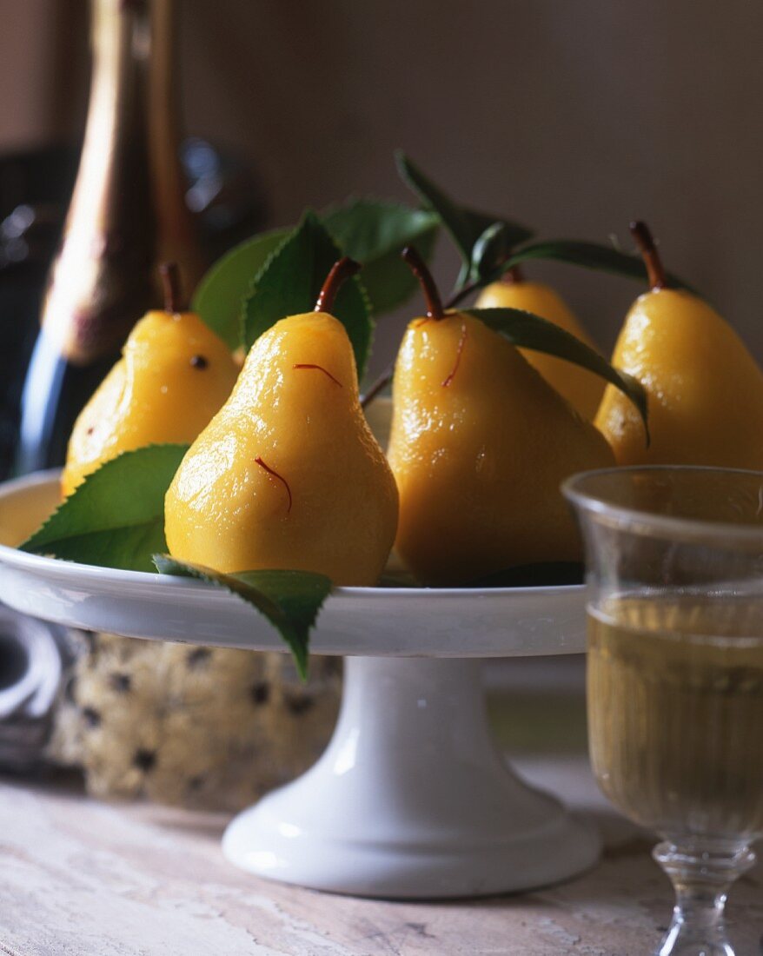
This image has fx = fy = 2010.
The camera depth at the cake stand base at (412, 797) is 27 inches.
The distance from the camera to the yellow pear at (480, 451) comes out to 24 inches.
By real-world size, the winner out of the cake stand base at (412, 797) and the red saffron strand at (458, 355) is the cake stand base.
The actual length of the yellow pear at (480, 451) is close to 4 inches.
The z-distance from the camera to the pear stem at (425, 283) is 24 inches.
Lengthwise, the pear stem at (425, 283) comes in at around 1 inch.
